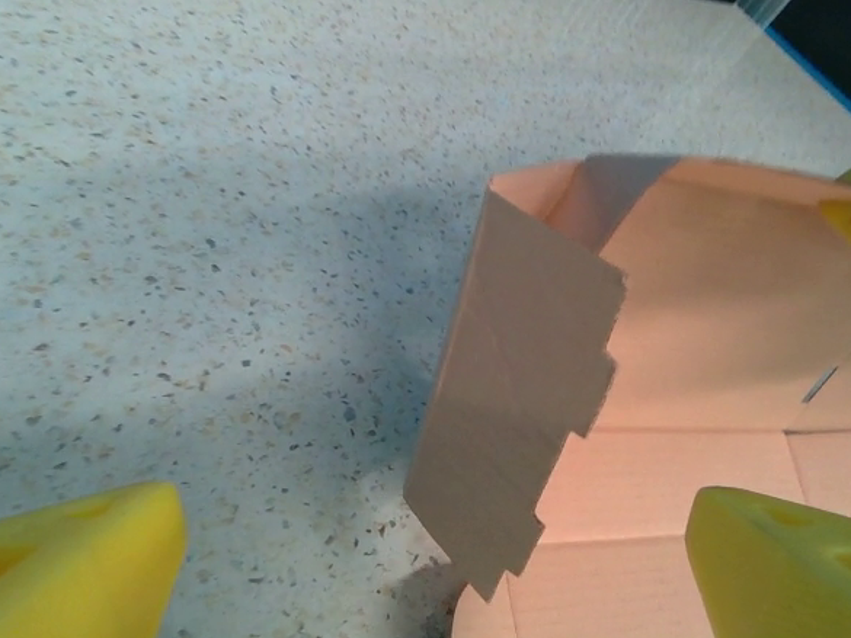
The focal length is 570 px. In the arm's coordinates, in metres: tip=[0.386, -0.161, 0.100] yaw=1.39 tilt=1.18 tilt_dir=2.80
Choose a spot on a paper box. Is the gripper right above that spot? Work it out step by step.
Paper box: at (666, 330)
Spot straight below the gripper: (318, 611)
Error right in the image ≈ 0.101 m
Error up in the image ≈ 0.089 m
Image right, in the arm's axes = (cos(yaw), sin(yaw)) = (cos(1.39), sin(1.39)) = (0.180, 0.984)
Image up, in the arm's axes = (-sin(yaw), cos(yaw)) = (-0.984, 0.180)
Move = error right × image right + error up × image up = 0.101 × (0.180, 0.984) + 0.089 × (-0.984, 0.180) = (-0.069, 0.115) m
New position = tip + move = (0.386, -0.161) + (-0.069, 0.115) = (0.317, -0.046) m
Length of the move = √((-0.069)² + 0.115²) = 0.134 m
Lined up (within 0.02 m)? 0.134 ≥ 0.02, so no
